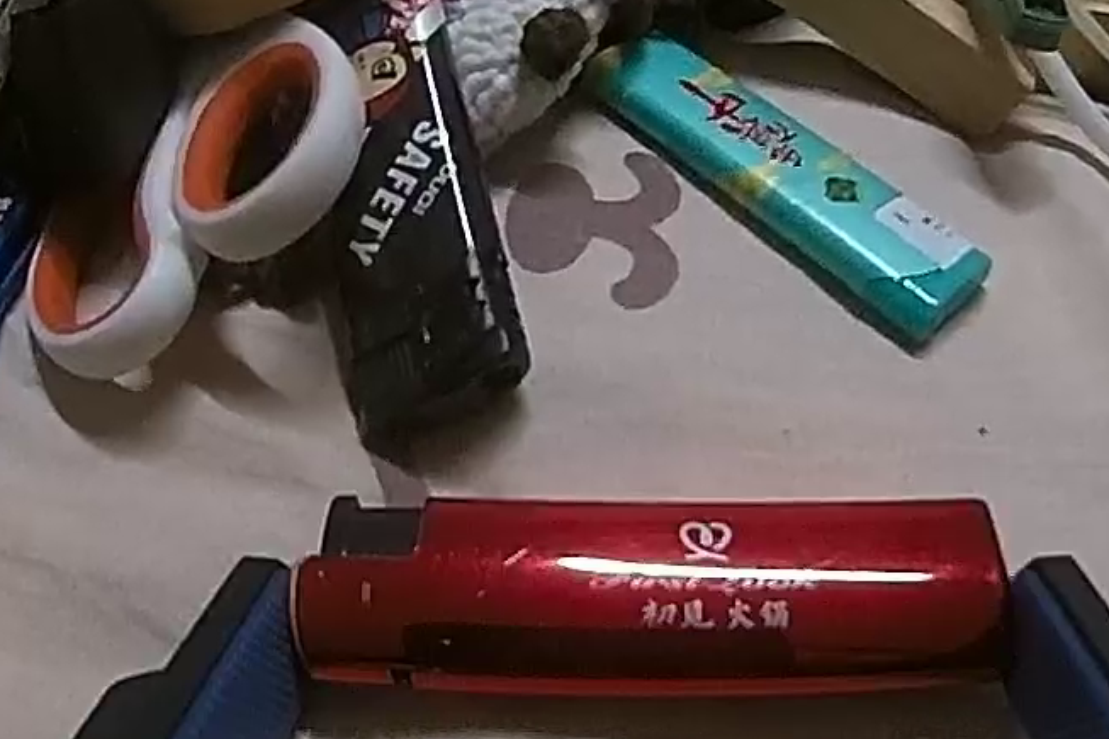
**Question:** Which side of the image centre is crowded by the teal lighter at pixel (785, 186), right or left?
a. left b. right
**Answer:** b.

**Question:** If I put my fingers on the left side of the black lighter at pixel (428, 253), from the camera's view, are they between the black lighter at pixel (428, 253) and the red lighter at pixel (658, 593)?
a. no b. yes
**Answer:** a.

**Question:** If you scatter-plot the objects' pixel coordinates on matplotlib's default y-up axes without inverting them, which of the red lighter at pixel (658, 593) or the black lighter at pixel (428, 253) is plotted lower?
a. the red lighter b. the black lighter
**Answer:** b.

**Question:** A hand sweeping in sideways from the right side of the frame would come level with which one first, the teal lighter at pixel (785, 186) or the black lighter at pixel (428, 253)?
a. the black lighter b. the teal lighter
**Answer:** b.

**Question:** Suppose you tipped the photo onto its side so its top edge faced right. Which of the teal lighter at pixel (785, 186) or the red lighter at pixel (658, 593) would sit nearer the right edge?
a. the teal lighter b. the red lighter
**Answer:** a.

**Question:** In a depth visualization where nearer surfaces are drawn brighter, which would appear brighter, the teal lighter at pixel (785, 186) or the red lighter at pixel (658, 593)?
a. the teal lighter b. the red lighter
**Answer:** b.

